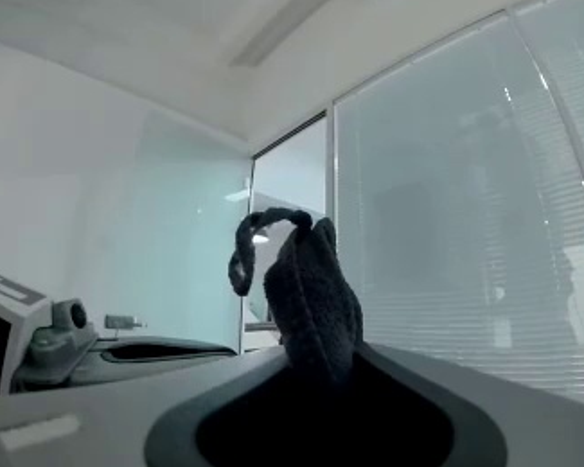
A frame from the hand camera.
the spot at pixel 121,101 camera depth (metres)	1.72
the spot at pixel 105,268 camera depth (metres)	1.55
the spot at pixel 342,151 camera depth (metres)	1.43
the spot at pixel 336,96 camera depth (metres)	1.50
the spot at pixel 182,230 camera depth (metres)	1.90
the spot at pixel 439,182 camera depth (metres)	0.95
